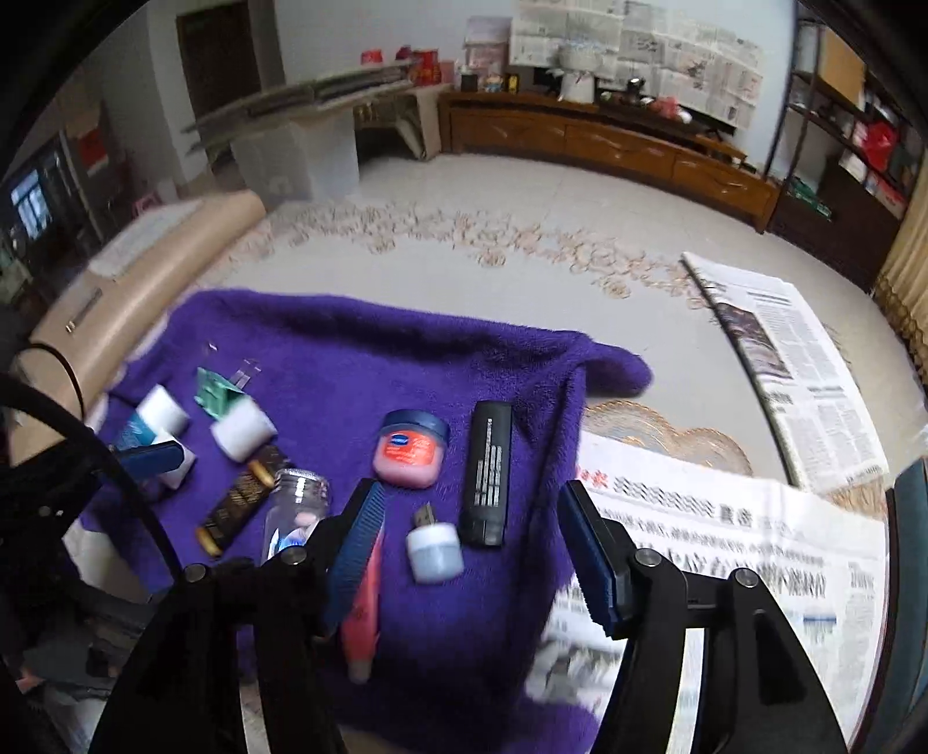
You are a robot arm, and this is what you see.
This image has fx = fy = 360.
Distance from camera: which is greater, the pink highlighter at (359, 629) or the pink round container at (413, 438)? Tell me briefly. the pink round container
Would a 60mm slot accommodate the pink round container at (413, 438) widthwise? yes
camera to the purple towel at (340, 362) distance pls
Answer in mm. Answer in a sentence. That's 228mm.
